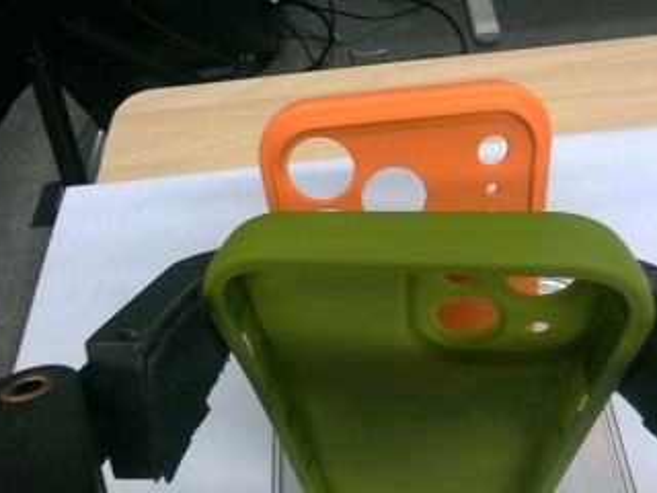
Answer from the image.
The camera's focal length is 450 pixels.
Q: which is deeper the point at column 352, row 282 or the point at column 629, row 60
A: Farther: the point at column 629, row 60
Q: Do you think the point at column 563, row 107 or the point at column 99, row 161 is closer to the camera?
A: It's the point at column 563, row 107.
Q: Give me the direct distance from the point at column 475, row 196 to the point at column 563, row 107.
A: I'd say 22.4 centimetres.
Q: Guess how far the point at column 475, row 196 is from the lens.
A: It's about 11.3 centimetres away.
Q: Check if the point at column 111, row 401 is closer to camera than the point at column 368, row 413. Answer yes or no.
A: yes
